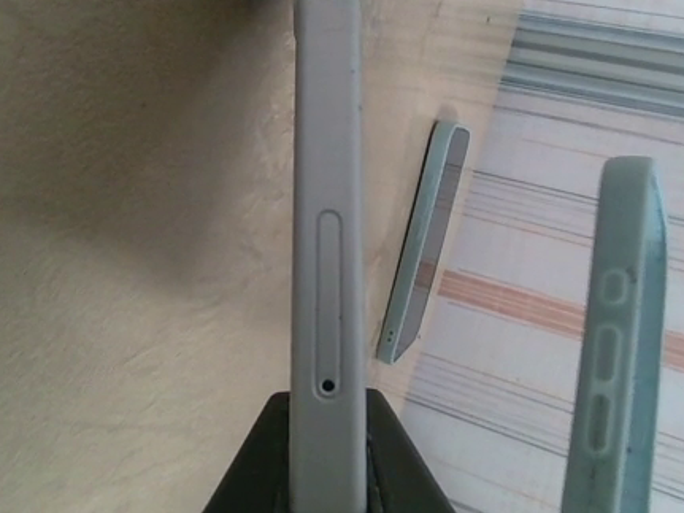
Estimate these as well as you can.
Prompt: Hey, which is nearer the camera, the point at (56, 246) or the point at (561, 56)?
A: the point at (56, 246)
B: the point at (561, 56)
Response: A

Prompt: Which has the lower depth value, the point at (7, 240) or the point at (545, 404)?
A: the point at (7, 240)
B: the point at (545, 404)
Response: A

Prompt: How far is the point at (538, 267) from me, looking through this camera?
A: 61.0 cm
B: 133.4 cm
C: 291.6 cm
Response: A

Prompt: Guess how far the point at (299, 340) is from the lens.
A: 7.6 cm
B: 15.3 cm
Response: A

